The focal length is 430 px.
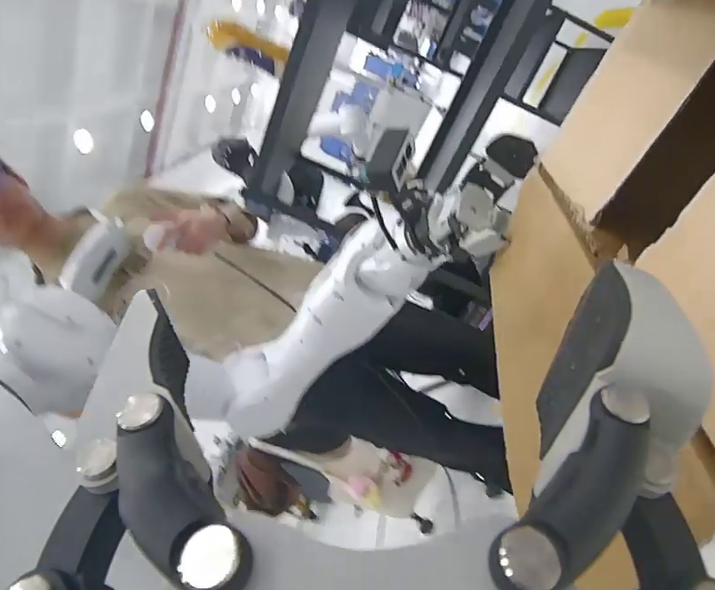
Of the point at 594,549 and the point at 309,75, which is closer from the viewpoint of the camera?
the point at 594,549

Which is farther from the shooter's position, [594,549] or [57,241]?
[57,241]

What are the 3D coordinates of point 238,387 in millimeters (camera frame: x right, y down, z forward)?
(-192, 152, 731)

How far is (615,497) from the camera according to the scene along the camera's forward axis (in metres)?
0.065

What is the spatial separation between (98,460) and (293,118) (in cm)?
85.4

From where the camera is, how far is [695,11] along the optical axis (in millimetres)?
211

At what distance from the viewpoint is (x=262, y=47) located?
2.333 feet

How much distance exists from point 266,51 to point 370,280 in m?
0.454

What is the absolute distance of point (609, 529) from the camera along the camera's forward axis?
0.064m

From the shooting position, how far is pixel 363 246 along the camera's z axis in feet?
1.910

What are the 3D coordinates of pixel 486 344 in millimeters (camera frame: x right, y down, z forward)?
(297, 124, 1009)

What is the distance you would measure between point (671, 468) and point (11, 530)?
41.7cm

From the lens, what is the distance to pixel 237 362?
0.753 meters

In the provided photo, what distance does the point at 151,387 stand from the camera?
0.092 metres

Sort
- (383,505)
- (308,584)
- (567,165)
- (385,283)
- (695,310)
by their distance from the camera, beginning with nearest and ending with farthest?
(308,584) → (695,310) → (567,165) → (385,283) → (383,505)

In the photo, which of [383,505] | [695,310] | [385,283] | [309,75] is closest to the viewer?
[695,310]

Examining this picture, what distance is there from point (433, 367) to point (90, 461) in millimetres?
955

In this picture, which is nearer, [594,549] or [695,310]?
[594,549]

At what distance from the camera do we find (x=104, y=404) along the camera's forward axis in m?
0.093

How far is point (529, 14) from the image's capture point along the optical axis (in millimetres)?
607

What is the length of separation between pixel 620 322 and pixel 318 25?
0.778 metres

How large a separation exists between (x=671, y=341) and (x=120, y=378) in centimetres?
10.9

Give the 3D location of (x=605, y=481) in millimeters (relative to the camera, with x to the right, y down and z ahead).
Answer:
(38, 29, 66)
